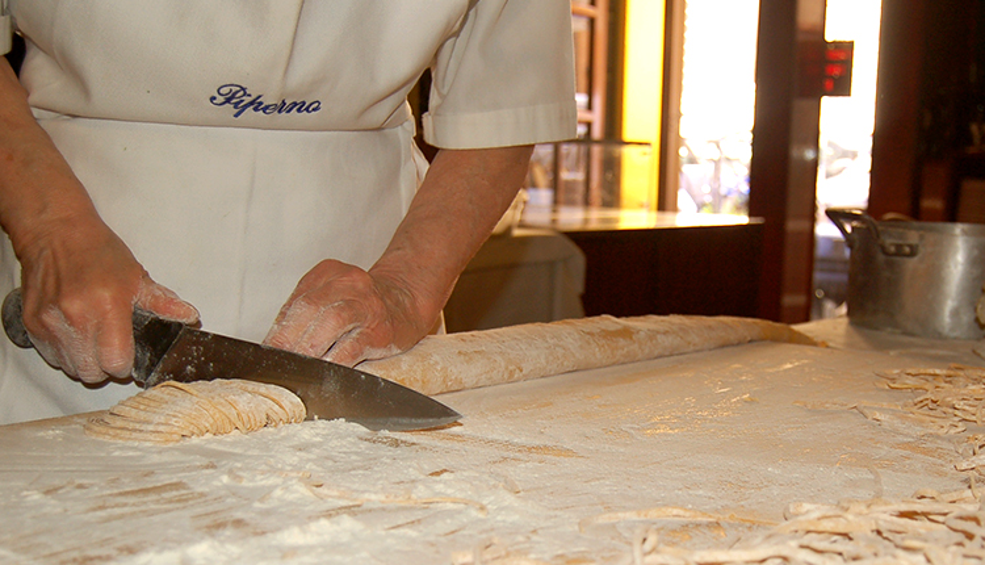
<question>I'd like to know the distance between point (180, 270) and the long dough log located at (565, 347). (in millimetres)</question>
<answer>Looks like 343 millimeters.</answer>
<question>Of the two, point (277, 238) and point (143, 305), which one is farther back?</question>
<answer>I'd go with point (277, 238).</answer>
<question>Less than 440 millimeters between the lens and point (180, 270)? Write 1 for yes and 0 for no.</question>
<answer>0</answer>
